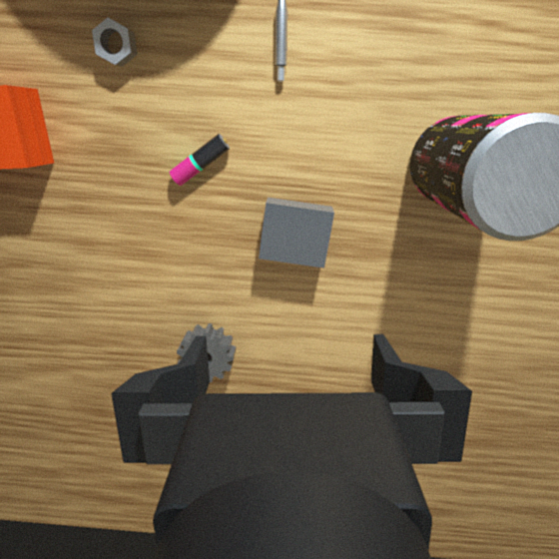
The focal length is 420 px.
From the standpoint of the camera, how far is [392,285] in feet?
1.22

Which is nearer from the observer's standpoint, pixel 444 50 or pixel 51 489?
pixel 444 50

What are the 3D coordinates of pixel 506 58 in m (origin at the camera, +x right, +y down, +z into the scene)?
(0.164, -0.160, 0.306)

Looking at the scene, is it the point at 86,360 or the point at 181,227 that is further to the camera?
the point at 86,360

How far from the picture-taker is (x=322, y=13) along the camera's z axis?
0.989 ft

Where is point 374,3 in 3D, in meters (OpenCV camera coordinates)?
(0.067, -0.194, 0.298)

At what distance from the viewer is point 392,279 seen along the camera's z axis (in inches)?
14.55

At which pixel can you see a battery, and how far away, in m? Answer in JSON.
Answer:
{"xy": [200, 160], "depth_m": 0.327}

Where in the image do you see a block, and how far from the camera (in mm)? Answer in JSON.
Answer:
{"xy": [295, 232], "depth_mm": 333}

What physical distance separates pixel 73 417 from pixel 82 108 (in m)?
0.30

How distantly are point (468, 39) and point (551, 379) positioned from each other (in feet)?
1.01

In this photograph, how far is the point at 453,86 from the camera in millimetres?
314

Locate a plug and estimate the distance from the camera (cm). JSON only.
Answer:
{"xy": [280, 38], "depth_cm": 30.0}

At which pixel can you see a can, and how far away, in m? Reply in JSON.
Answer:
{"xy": [493, 172], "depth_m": 0.218}

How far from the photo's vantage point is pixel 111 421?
1.433ft

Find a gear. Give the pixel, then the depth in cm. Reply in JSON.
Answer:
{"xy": [215, 347], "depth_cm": 37.9}

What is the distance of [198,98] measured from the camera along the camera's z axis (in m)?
0.32

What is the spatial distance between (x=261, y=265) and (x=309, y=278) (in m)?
0.04

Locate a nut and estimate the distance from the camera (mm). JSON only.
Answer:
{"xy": [103, 39], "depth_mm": 306}

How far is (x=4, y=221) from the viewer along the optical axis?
1.199 feet

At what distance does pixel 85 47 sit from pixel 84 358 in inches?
10.69

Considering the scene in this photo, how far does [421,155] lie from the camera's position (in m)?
0.30

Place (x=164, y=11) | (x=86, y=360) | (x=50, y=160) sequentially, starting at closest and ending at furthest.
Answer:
1. (x=164, y=11)
2. (x=50, y=160)
3. (x=86, y=360)
